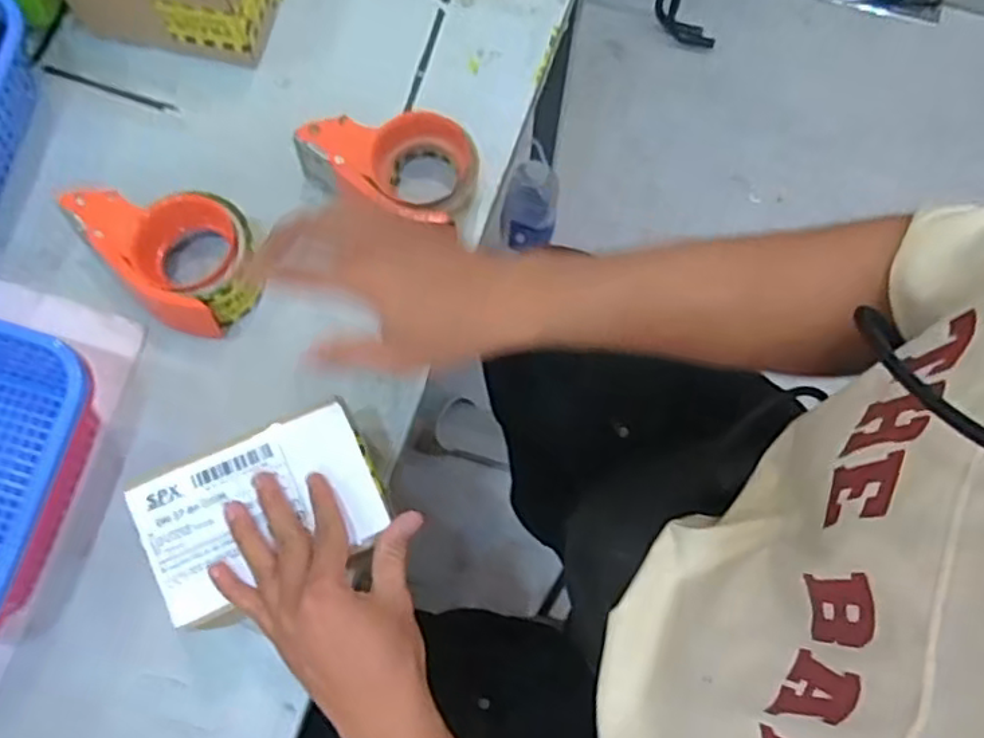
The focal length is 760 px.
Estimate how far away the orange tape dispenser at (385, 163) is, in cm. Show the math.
Opposite edges: (294, 132), (476, 192)
Actual size: about 15.3 cm
Size in the image = sqrt((476 - 294)^2 + (192 - 132)^2) = 192 px
Depth = focal length * actual size / size in the image = 760 * 15.3 / 192 = 60.6 cm
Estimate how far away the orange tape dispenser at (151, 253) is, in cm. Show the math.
Opposite edges: (82, 188), (222, 336)
Actual size: about 15.9 cm
Size in the image = sqrt((222 - 82)^2 + (336 - 188)^2) = 204 px
Depth = focal length * actual size / size in the image = 760 * 15.9 / 204 = 59.2 cm
